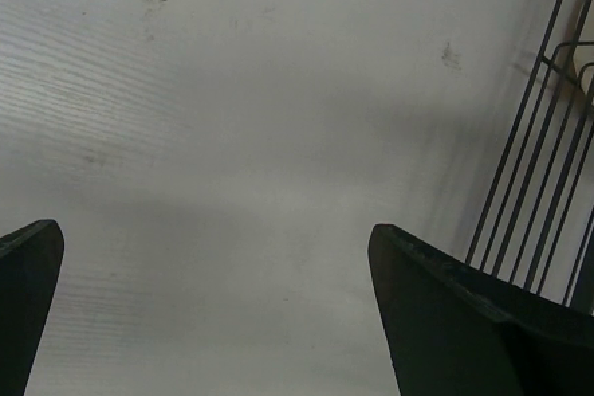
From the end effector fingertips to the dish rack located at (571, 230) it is 0.36 m.
